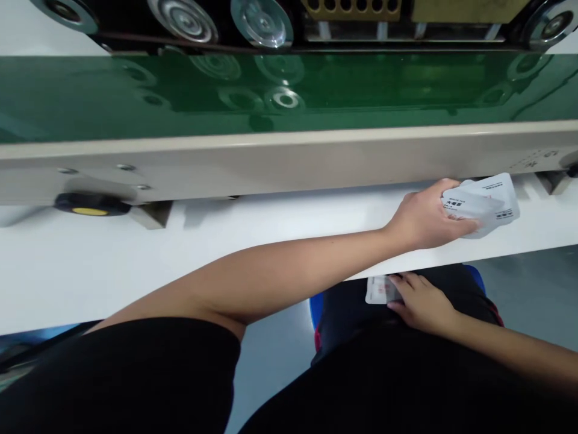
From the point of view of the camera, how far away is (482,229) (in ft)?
0.544

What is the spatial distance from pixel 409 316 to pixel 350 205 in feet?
0.828

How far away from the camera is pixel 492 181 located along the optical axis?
12.0cm

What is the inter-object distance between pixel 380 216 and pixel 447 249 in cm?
10.9

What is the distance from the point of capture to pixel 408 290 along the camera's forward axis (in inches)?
10.77

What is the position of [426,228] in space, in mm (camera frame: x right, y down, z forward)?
(131, 16, 160)

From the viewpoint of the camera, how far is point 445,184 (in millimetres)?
157

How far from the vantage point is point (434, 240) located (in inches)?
6.25

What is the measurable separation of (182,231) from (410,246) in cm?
29.9

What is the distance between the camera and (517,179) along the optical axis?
18.9 centimetres

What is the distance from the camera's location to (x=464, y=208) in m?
0.148

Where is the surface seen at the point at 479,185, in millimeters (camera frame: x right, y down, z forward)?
(171, -41, 129)

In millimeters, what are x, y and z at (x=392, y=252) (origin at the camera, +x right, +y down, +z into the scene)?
(102, 51, 181)

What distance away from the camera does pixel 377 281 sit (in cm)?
32.6

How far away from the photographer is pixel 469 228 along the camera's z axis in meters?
0.146
